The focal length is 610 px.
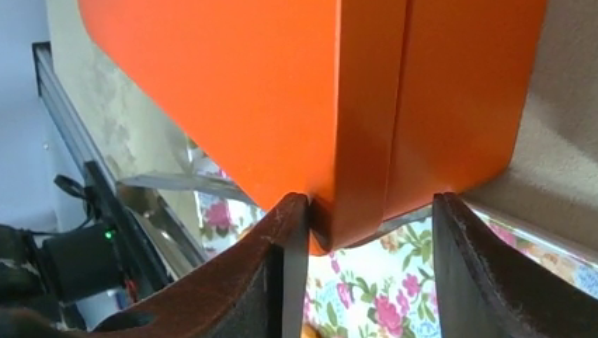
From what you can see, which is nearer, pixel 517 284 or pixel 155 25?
pixel 517 284

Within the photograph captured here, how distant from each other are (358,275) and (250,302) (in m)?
0.174

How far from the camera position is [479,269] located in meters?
0.091

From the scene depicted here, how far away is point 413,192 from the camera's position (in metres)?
0.155

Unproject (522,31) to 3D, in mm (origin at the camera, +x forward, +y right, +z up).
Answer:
(148, 57, 35)

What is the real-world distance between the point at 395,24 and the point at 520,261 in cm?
5.7

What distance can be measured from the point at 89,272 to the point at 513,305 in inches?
20.83

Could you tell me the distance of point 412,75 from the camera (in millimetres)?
134

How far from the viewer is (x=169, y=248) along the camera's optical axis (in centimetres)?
47.9

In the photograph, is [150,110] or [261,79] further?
[150,110]

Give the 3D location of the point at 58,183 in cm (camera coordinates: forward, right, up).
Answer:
(67.7, -24.9, -1.4)

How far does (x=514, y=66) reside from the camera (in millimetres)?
153

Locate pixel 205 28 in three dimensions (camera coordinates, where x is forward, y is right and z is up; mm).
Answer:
(172, -25, 39)

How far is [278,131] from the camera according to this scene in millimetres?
153

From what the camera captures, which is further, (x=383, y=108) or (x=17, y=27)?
(x=17, y=27)

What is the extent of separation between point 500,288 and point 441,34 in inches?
2.71

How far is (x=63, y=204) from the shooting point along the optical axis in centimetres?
80.6

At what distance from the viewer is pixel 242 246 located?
0.351 feet

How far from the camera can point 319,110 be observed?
0.437ft

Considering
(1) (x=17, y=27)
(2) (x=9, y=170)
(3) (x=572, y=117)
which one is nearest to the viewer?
(3) (x=572, y=117)

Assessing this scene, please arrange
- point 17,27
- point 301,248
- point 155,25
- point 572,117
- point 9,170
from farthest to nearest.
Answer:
point 9,170 → point 17,27 → point 155,25 → point 572,117 → point 301,248

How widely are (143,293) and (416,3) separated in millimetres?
463

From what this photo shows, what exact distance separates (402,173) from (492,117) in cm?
3.1
